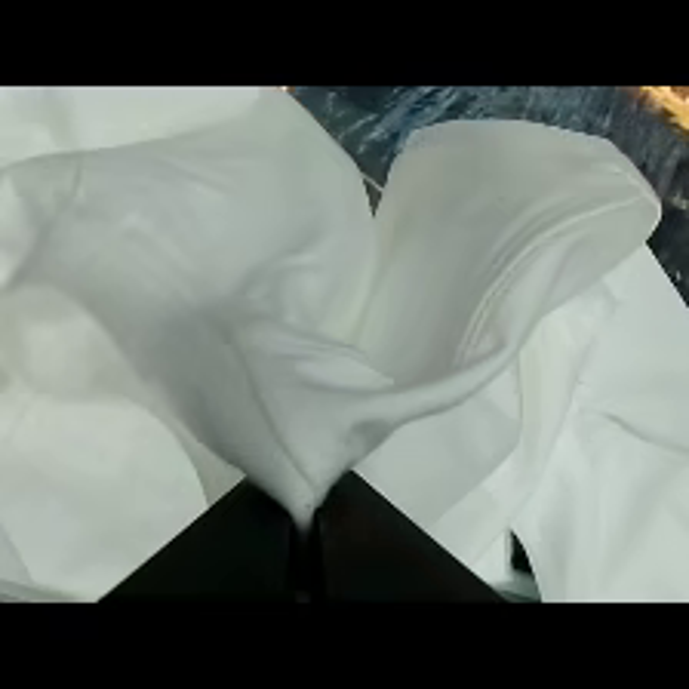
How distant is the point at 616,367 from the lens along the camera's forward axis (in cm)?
36.1

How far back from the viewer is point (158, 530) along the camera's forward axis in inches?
17.03

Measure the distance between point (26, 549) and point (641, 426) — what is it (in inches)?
14.75

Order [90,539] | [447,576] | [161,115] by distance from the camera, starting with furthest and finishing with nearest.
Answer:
1. [90,539]
2. [161,115]
3. [447,576]

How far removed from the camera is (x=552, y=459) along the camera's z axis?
377 millimetres

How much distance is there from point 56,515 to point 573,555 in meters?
0.308

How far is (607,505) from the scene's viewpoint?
384mm

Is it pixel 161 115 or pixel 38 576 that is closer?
pixel 161 115

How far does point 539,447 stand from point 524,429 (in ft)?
0.040

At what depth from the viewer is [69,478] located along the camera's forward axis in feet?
1.406

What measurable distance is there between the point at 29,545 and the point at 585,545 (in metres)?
0.339

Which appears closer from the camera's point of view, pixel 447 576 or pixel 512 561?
pixel 447 576

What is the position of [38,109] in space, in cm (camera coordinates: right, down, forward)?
(-12.0, -12.7, 32.7)

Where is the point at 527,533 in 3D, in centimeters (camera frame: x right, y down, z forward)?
(12.5, 8.3, 38.6)

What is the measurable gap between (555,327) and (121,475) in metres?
0.258

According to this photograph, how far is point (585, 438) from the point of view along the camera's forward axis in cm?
37.7

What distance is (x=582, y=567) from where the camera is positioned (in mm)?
395

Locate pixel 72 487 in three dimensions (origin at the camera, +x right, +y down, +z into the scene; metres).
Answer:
(-0.138, 0.064, 0.431)

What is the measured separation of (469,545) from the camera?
37.1cm

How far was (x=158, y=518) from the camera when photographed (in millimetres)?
430

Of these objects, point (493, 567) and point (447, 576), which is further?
point (493, 567)

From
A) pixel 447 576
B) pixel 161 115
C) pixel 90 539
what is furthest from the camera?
pixel 90 539

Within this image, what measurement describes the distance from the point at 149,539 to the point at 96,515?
3.6 centimetres
